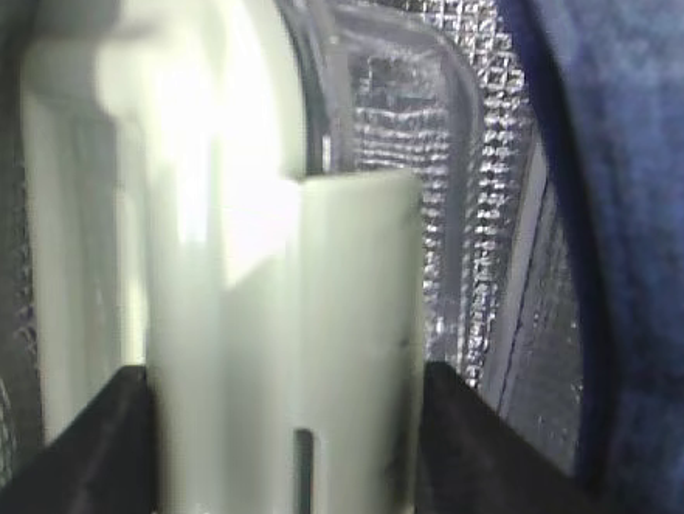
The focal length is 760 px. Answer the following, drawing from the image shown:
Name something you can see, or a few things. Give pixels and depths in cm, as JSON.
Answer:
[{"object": "pale sage-green clip-on lid", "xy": [230, 281], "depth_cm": 9.5}]

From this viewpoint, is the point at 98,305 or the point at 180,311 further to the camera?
the point at 98,305

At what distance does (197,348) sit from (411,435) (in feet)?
0.10

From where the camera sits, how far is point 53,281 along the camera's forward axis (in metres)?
0.14

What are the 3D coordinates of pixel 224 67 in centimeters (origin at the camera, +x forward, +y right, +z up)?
(9.2, -1.4, 2.3)

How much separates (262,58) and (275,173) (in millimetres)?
14

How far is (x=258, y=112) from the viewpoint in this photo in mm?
91

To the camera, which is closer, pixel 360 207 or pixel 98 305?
pixel 360 207

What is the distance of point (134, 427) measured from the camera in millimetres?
96

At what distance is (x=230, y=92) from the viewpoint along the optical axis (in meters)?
0.09

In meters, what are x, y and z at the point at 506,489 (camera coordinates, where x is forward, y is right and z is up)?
(0.083, 0.017, -0.025)

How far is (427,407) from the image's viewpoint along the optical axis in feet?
0.34

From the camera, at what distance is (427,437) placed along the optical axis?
105mm

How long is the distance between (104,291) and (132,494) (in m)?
0.05

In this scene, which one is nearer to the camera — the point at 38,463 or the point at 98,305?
the point at 38,463

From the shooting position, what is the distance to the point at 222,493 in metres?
0.10

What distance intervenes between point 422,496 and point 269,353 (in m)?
0.03

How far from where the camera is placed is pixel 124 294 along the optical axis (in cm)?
12.1
